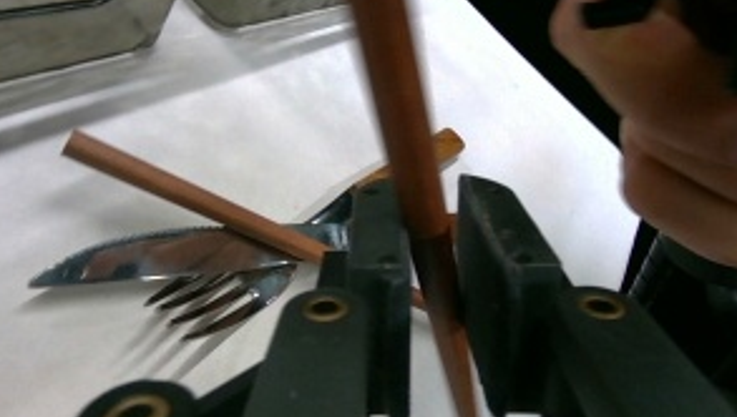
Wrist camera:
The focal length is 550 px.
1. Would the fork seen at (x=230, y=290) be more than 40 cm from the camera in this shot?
no
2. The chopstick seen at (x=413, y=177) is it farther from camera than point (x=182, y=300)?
no
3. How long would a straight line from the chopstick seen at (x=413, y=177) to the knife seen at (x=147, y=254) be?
11 cm
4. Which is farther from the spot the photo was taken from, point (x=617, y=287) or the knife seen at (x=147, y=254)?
point (x=617, y=287)
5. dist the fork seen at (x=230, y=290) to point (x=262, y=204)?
4 cm
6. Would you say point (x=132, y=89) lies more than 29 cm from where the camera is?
no
